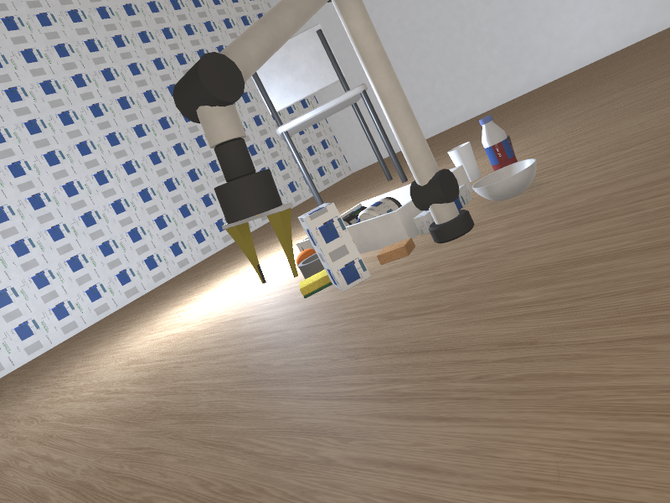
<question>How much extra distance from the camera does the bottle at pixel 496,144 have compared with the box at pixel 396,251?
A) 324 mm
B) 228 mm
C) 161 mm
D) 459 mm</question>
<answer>C</answer>
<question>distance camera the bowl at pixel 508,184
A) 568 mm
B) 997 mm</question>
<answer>B</answer>
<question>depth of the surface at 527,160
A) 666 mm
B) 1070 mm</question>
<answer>B</answer>
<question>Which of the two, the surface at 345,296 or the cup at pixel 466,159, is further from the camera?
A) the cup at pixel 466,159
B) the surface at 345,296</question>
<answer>A</answer>
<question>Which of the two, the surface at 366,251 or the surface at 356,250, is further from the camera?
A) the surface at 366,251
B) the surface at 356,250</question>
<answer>A</answer>
